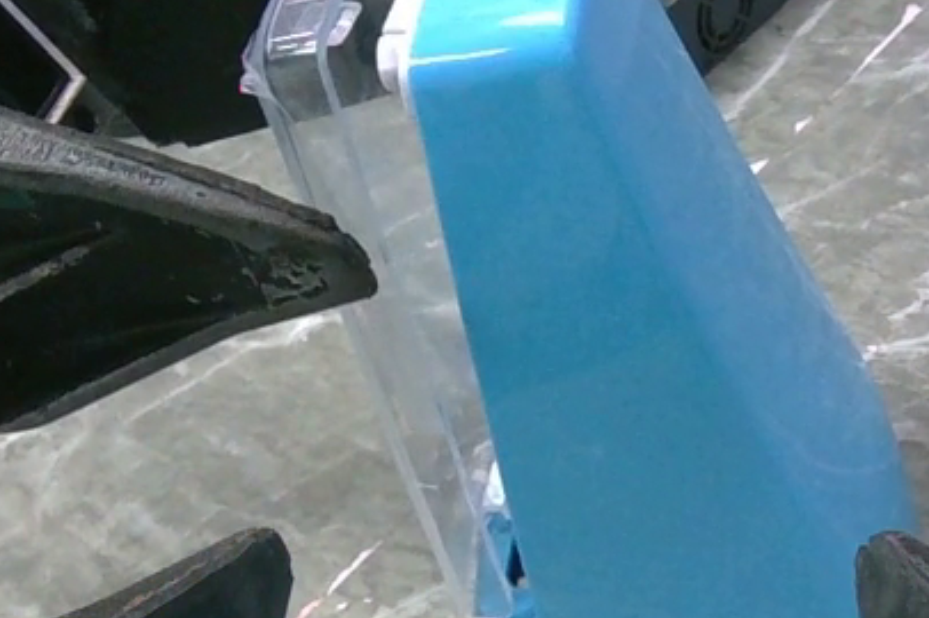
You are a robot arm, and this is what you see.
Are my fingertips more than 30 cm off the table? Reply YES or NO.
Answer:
NO
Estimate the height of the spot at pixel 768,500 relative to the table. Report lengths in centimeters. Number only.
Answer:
10.4
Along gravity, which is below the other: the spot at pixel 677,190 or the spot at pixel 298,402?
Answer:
spot at pixel 298,402
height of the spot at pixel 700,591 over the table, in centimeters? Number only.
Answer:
7.9
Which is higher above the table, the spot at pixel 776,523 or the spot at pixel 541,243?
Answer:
spot at pixel 541,243
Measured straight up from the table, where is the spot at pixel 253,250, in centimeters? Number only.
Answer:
17.9
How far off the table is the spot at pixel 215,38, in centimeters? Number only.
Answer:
18.4
